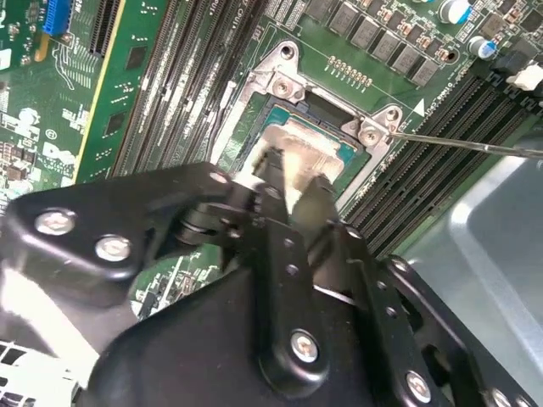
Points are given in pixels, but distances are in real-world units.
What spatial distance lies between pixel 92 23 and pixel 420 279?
0.525ft

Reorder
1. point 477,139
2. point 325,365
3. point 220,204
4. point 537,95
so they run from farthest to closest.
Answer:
point 477,139
point 537,95
point 220,204
point 325,365

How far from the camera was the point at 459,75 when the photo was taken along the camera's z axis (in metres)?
0.144

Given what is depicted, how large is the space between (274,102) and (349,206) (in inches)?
2.81

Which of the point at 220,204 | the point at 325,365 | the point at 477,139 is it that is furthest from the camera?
the point at 477,139

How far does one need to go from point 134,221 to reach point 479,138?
16.0 cm

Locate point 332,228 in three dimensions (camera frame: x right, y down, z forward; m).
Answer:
(0.023, 0.010, 0.122)

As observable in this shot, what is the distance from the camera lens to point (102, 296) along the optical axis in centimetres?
6.2

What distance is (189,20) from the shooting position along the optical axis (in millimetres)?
133

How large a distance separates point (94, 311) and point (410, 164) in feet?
0.498

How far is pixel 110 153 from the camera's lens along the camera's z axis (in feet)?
0.502

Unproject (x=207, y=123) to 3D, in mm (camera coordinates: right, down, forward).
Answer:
(-29, -37, 157)

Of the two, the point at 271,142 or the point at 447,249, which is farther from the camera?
the point at 447,249

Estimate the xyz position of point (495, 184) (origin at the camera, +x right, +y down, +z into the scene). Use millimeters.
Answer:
(115, -9, 170)

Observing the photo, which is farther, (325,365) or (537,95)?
(537,95)

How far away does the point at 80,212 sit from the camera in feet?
0.226

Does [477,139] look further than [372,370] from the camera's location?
Yes

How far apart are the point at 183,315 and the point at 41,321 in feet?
0.076

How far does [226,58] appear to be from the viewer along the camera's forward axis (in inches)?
5.55

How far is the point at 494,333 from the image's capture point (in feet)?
0.451

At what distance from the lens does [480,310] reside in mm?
147

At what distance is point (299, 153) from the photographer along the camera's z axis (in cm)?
15.8

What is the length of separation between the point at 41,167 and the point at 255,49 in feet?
0.415
